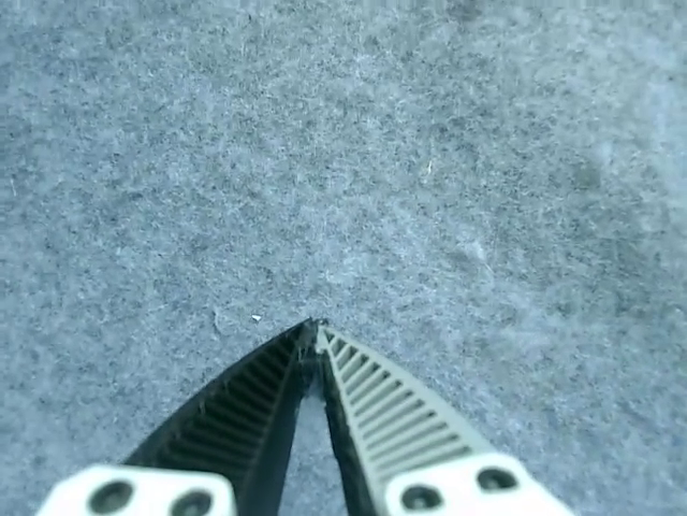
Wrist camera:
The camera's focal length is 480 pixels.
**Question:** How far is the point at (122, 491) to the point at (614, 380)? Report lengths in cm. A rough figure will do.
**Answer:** 14 centimetres

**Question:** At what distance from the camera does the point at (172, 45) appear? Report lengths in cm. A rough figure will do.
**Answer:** 18 centimetres

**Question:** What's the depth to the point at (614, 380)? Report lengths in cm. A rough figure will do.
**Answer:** 15 centimetres

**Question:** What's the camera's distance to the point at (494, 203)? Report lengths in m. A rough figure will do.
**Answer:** 0.16 metres

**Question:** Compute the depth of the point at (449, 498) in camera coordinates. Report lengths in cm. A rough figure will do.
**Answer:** 7 centimetres

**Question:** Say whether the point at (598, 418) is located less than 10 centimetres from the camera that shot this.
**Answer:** No

